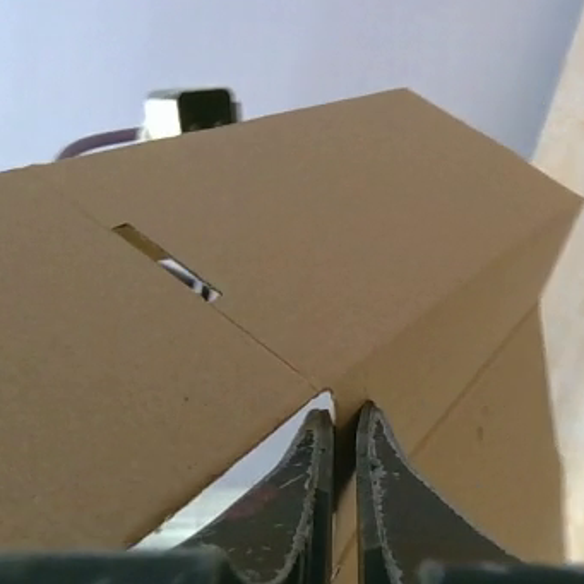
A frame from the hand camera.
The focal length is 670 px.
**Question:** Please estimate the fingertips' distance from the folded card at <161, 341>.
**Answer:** about 4.4 cm

